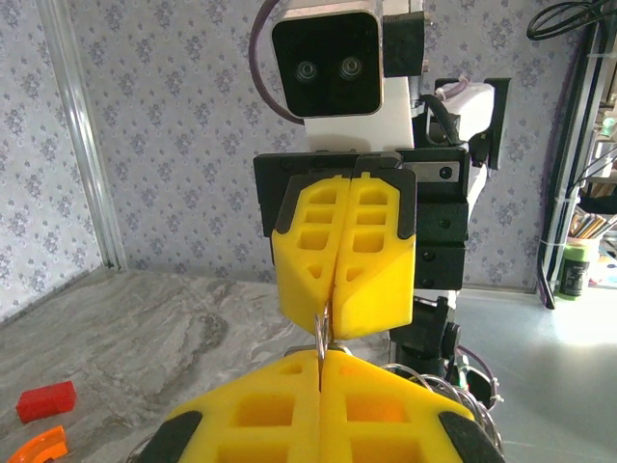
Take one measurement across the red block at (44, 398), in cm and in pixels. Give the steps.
Real size: about 3.9 cm
Edge pixels: (42, 388), (50, 416)
Apparent size = sqrt((50 - 42)^2 + (416 - 388)^2) = 29 px
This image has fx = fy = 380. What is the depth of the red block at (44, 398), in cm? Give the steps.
Depth = focal length * real size / apparent size = 380 * 3.9 / 29 = 51.1 cm
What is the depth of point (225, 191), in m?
0.873
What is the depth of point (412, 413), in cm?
6.4
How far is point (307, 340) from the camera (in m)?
0.651
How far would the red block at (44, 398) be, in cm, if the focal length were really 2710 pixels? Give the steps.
Depth = focal length * real size / apparent size = 2710 * 3.9 / 29 = 364.4 cm
